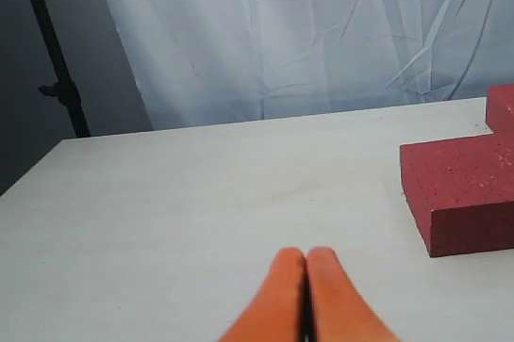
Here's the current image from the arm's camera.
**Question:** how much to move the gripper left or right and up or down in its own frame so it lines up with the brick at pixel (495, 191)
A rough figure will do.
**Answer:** It's 158 millimeters right and 86 millimeters down in the gripper's frame.

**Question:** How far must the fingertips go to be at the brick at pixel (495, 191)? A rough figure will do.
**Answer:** That's about 306 millimeters.

